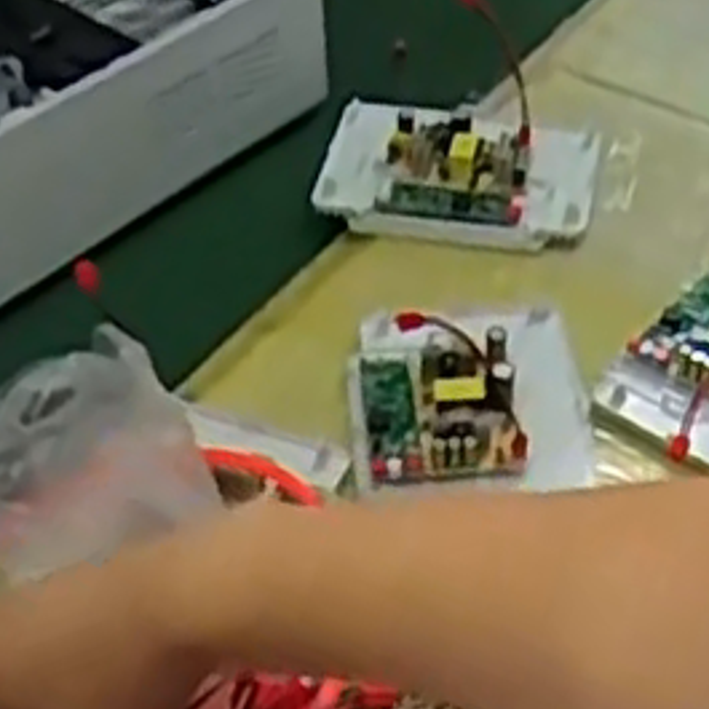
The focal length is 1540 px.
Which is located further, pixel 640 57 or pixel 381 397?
pixel 640 57

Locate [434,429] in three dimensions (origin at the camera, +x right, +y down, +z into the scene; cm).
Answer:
(4.5, 4.2, 86.8)

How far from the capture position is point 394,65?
1.215m

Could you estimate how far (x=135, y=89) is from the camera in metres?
1.015

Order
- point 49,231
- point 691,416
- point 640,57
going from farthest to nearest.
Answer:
point 640,57 → point 49,231 → point 691,416

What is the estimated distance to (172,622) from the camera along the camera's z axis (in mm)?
457

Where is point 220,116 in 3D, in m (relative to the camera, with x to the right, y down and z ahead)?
(-0.088, -0.159, 1.064)

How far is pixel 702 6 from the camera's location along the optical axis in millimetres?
1242

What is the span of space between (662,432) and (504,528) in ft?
1.639

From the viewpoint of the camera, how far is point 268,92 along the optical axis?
109.9cm

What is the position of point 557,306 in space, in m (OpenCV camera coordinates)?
(0.129, -0.031, 0.979)

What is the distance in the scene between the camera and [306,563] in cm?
43.0

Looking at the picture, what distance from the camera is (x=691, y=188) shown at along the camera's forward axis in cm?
108.7

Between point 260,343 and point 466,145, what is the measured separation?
20.6 centimetres

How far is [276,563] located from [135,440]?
0.876ft

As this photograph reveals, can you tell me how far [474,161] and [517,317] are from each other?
144 mm

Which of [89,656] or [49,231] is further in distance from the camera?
[49,231]

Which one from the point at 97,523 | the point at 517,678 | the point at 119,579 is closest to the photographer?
the point at 517,678

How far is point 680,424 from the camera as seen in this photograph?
0.894 m

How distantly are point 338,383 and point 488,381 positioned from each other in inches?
3.97

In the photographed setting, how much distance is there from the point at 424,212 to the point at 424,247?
2.6 centimetres

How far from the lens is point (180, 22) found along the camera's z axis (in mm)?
1049

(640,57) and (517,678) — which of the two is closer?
(517,678)
